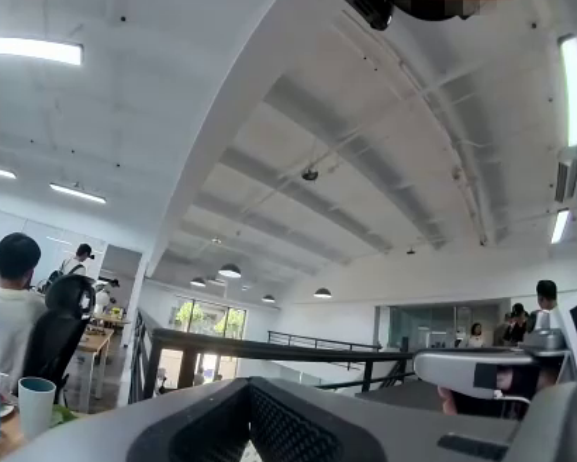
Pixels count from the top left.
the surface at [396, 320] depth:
547.8 cm.
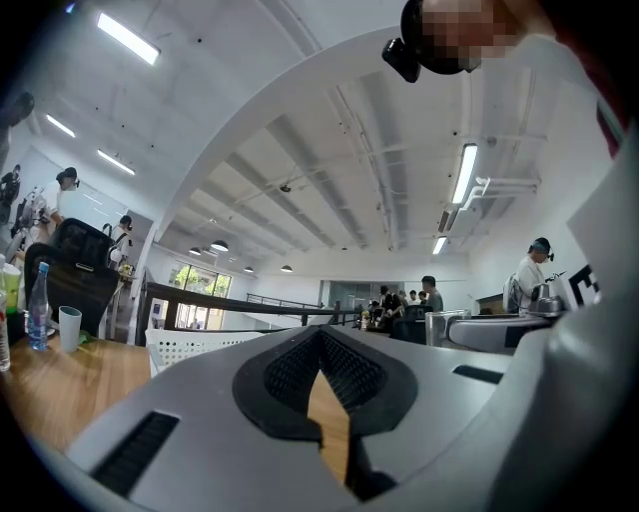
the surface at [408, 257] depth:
506.5 cm.
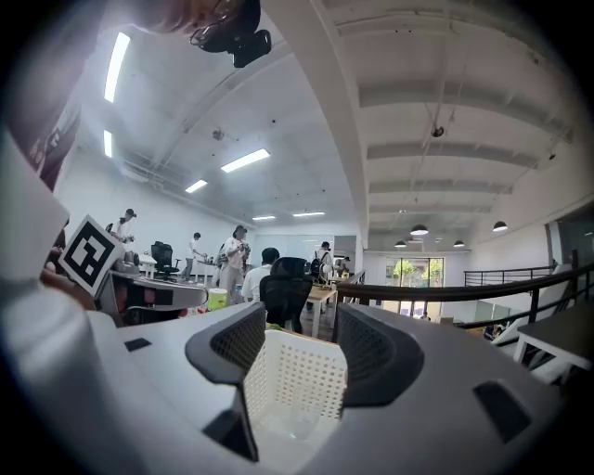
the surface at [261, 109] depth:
193.8 cm.
